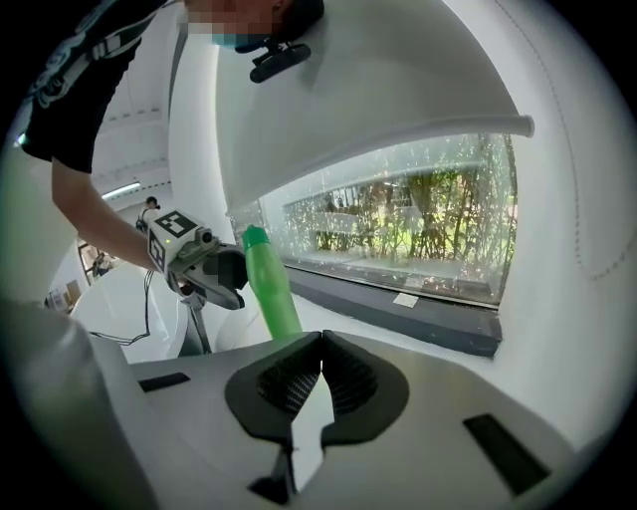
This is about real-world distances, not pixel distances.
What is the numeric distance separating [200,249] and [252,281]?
123mm

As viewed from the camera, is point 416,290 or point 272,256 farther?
point 416,290

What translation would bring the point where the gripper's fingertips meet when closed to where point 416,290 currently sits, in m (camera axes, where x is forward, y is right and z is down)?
(0.178, 0.213, 0.021)

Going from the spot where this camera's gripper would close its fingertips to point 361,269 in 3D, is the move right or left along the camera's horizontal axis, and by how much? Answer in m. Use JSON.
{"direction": "right", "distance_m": 0.123}

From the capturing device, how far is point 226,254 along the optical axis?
0.676 feet

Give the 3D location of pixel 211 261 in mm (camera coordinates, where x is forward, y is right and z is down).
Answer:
(193, -159, 8)

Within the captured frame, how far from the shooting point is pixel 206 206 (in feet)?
1.77

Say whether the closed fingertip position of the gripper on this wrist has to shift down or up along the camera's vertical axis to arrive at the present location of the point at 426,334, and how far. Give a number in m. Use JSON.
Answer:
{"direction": "down", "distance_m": 0.082}

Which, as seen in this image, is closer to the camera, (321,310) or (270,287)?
(270,287)

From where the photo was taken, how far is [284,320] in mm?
148

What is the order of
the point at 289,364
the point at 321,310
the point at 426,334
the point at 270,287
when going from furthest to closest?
the point at 321,310
the point at 426,334
the point at 270,287
the point at 289,364

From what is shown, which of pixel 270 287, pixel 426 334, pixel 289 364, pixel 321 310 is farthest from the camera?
pixel 321 310

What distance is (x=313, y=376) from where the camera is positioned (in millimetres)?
87

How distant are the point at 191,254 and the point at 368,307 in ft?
1.05

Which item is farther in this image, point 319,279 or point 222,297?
point 319,279

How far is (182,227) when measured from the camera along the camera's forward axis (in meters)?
0.18

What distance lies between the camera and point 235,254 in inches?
8.22

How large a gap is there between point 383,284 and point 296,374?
0.31 metres

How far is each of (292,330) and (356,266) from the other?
0.30 meters

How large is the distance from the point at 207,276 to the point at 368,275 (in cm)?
35.0

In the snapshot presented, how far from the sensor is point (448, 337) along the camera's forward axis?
0.601ft

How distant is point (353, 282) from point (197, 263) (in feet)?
1.11

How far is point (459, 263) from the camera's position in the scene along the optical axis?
0.24 metres

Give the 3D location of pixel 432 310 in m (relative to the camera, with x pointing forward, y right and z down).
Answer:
(0.227, 0.204, 0.099)

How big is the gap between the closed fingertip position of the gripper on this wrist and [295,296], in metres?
0.36

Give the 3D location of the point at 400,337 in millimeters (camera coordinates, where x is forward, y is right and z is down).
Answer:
(239, 150, 151)

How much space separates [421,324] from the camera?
0.21 metres
